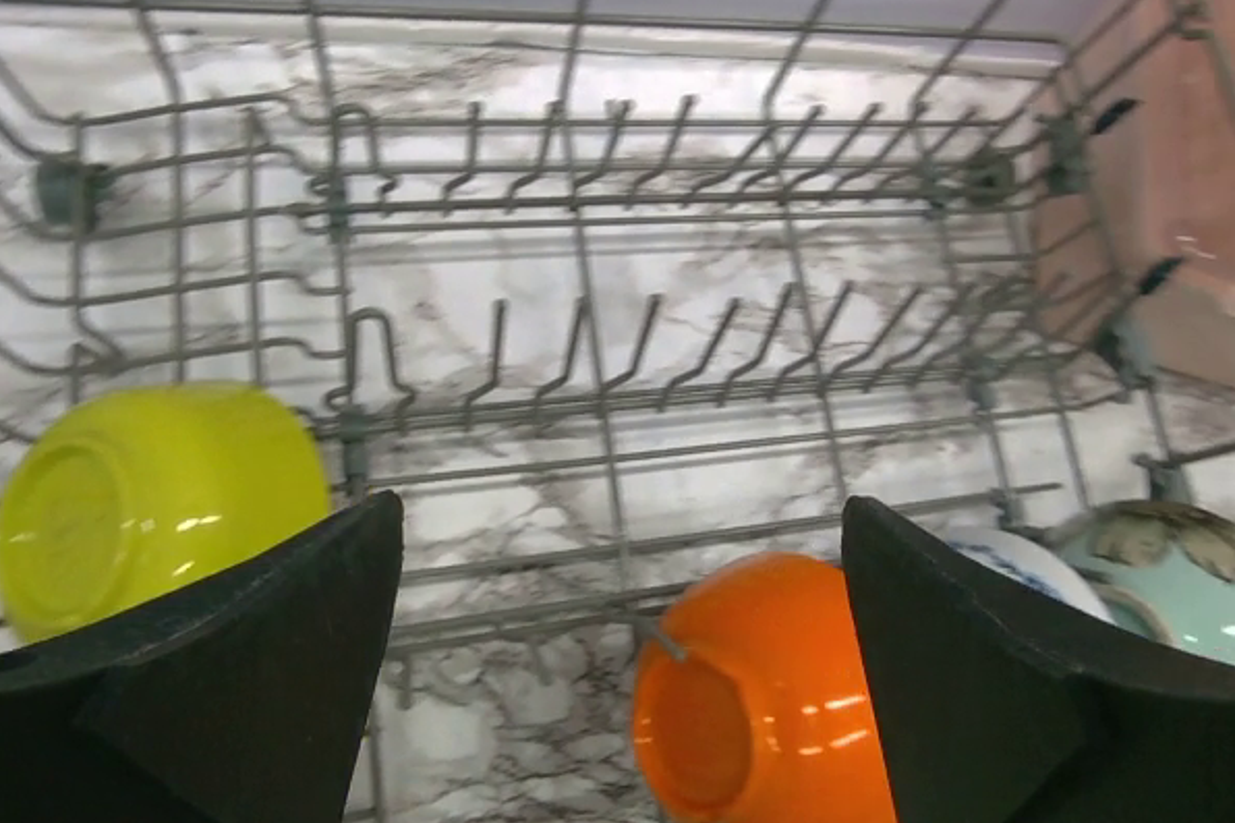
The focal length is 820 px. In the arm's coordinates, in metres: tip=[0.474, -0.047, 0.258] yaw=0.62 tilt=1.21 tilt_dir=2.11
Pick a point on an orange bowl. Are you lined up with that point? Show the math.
Orange bowl: pixel (755, 732)
Spot straight below the gripper: (529, 614)
Gap right in the image ≈ 0.064 m
Gap up in the image ≈ -0.042 m
Image right, in the arm's axes = (cos(yaw), sin(yaw)) = (cos(0.62), sin(0.62)) = (0.814, 0.581)
Image up, in the arm's axes = (-sin(yaw), cos(yaw)) = (-0.581, 0.814)
Move = gap right × image right + gap up × image up = 0.064 × (0.814, 0.581) + (-0.042) × (-0.581, 0.814) = (0.076, 0.003) m
Target = tip + move = (0.474, -0.047) + (0.076, 0.003) = (0.550, -0.044) m
Length of the move = √(0.076² + 0.003²) = 0.076 m
Lined up (within 0.02 m)? 0.076 ≥ 0.02, so no
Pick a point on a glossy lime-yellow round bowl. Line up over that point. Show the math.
Glossy lime-yellow round bowl: pixel (150, 490)
Spot straight below the gripper: (529, 614)
Gap right in the image ≈ -0.123 m
Gap up in the image ≈ 0.027 m
Image right, in the arm's axes = (cos(yaw), sin(yaw)) = (cos(0.62), sin(0.62)) = (0.814, 0.581)
Image up, in the arm's axes = (-sin(yaw), cos(yaw)) = (-0.581, 0.814)
Move = gap right × image right + gap up × image up = -0.123 × (0.814, 0.581) + 0.027 × (-0.581, 0.814) = (-0.116, -0.049) m
Target = tip + move = (0.474, -0.047) + (-0.116, -0.049) = (0.358, -0.096) m
Length of the move = √((-0.116)² + (-0.049)²) = 0.126 m
Lined up before moving (within 0.02 m)? 0.126 ≥ 0.02, so no
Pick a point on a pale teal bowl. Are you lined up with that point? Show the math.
Pale teal bowl: pixel (1182, 577)
Spot straight below the gripper: (529, 614)
Gap right in the image ≈ 0.235 m
Gap up in the image ≈ 0.009 m
Image right, in the arm's axes = (cos(yaw), sin(yaw)) = (cos(0.62), sin(0.62)) = (0.814, 0.581)
Image up, in the arm's axes = (-sin(yaw), cos(yaw)) = (-0.581, 0.814)
Move = gap right × image right + gap up × image up = 0.235 × (0.814, 0.581) + 0.009 × (-0.581, 0.814) = (0.186, 0.144) m
Target = tip + move = (0.474, -0.047) + (0.186, 0.144) = (0.660, 0.097) m
Length of the move = √(0.186² + 0.144²) = 0.235 m
Lined up (within 0.02 m)? 0.235 ≥ 0.02, so no
